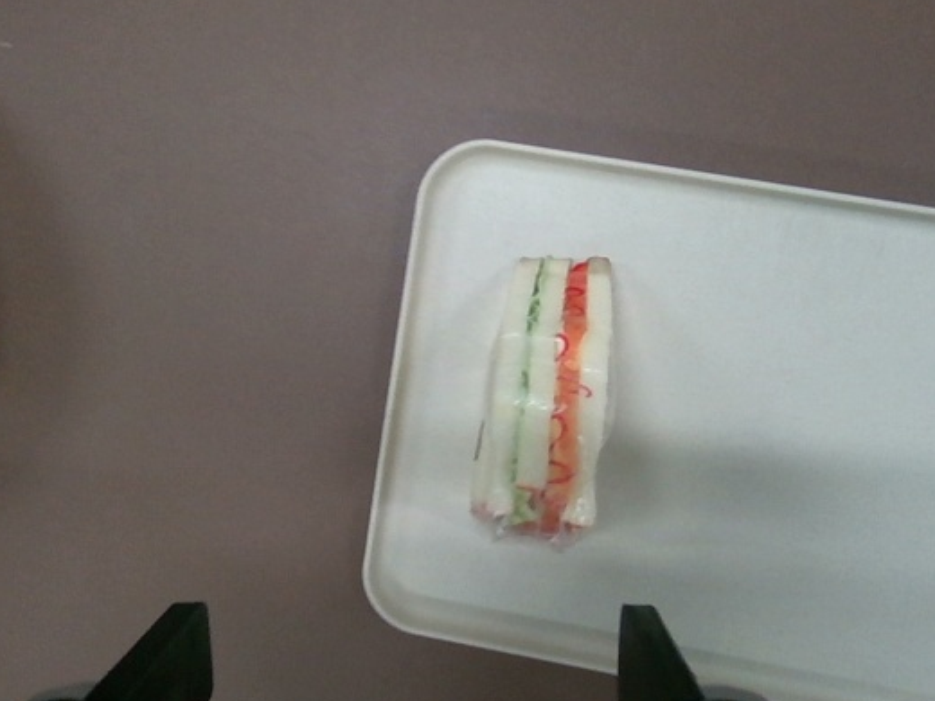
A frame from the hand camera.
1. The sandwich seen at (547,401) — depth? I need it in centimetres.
29.8 centimetres
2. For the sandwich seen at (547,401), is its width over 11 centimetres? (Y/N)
N
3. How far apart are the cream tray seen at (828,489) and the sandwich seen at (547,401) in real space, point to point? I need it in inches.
6.8 inches
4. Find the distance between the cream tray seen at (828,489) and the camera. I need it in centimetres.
36.1 centimetres
